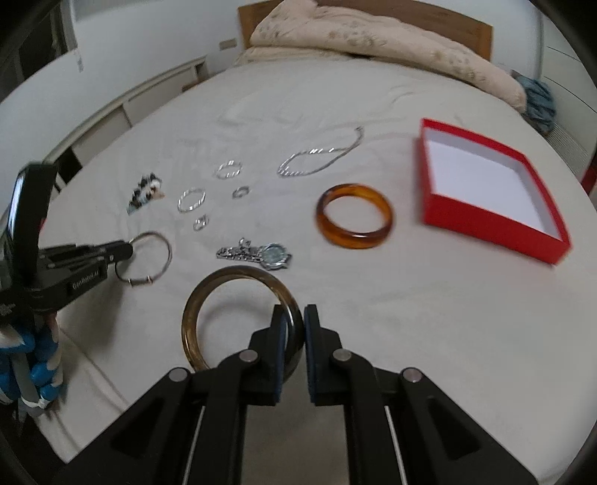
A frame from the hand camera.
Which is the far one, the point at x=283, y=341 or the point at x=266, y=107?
The point at x=266, y=107
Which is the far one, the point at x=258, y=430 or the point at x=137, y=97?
The point at x=137, y=97
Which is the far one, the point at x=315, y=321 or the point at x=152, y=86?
The point at x=152, y=86
